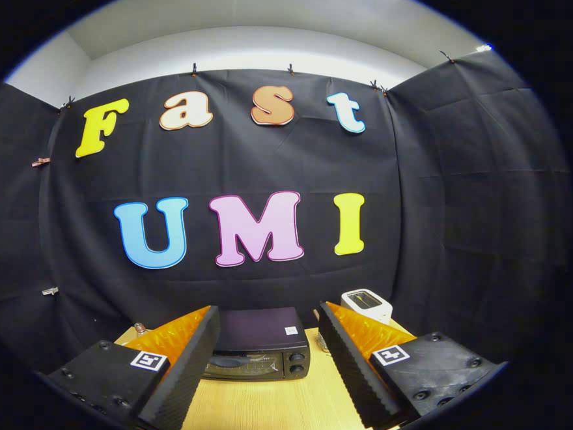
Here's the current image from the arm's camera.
Looking through the camera, the white pop-up toaster at (x=366, y=305) is about 0.589 m away.
From where the picture was taken, the spot at pixel (x=129, y=114) is about 0.744 m away.
Seen from the camera, the spot at pixel (x=251, y=114) lies at a depth of 0.907 m.
The estimated depth of the spot at pixel (x=267, y=221) from the camera is 0.891 m.
Of the spot at pixel (x=418, y=268) and the spot at pixel (x=170, y=111), the shallower in depth is the spot at pixel (x=170, y=111).
The white pop-up toaster at (x=366, y=305) and the spot at pixel (x=285, y=266) are 0.416 m apart.
The picture puts the spot at pixel (x=285, y=266) at a depth of 0.904 m.
From the lens, the spot at pixel (x=361, y=109) is about 1.078 m away.
